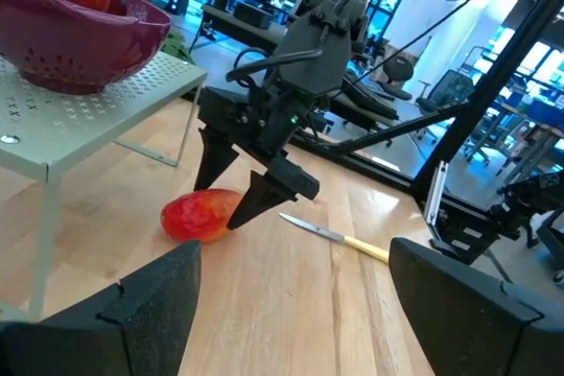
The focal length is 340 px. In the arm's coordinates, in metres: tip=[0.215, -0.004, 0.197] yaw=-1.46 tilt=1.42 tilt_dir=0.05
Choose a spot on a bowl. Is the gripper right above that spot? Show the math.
Bowl: at (75, 47)
Spot straight below the gripper: below the image
Error right in the image ≈ -0.138 m
Error up in the image ≈ 0.146 m
Image right, in the arm's axes = (cos(yaw), sin(yaw)) = (cos(-1.46), sin(-1.46)) = (0.111, -0.994)
Image up, in the arm's axes = (-sin(yaw), cos(yaw)) = (0.994, 0.111)
Move = error right × image right + error up × image up = -0.138 × (0.111, -0.994) + 0.146 × (0.994, 0.111) = (0.130, 0.153) m
Goal = tip + move = (0.215, -0.004) + (0.130, 0.153) = (0.345, 0.149) m
Distance to move = √(0.130² + 0.153²) = 0.201 m
Lined up (within 0.02 m)? 0.201 ≥ 0.02, so no
